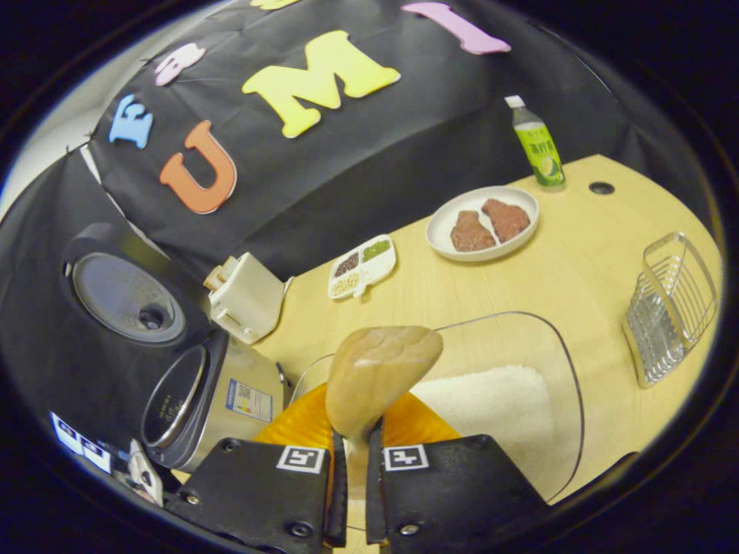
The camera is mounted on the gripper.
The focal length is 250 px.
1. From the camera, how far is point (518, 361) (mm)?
about 210 millimeters
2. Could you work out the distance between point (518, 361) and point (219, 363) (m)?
about 0.311 meters
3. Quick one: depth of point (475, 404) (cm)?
about 19.9 centimeters
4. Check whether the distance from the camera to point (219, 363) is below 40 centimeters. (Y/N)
Y
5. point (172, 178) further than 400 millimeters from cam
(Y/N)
Y
